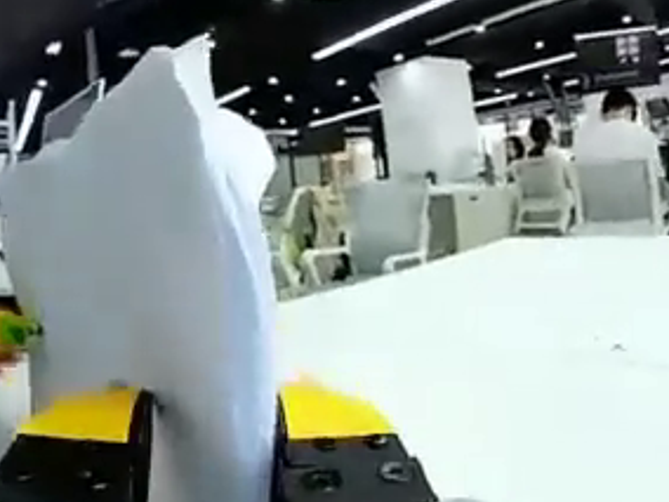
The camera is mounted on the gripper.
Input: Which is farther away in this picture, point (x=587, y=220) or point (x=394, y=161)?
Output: point (x=394, y=161)
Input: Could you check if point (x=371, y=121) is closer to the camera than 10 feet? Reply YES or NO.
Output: NO.
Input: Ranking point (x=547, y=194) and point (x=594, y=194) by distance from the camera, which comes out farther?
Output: point (x=547, y=194)
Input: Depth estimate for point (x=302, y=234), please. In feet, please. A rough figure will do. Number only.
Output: 9
